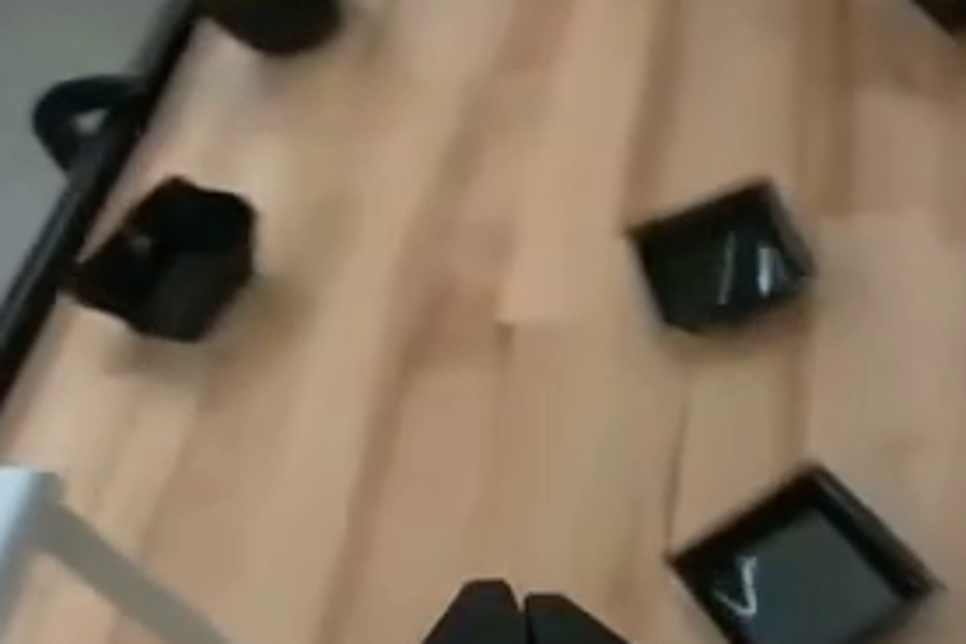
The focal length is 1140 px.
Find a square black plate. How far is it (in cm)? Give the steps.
Position in the image: (806, 582)
Opposite edges: (723, 631), (883, 524)
Span in pixels = √((883 − 723)² + (631 − 524)²) = 192 px
True span ≈ 6.1 cm
Depth = focal length × true span ÷ span in pixels = 1140 × 6.1 ÷ 192 = 36.2 cm
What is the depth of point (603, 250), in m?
0.493
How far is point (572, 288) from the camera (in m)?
0.487
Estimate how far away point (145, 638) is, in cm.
46.4
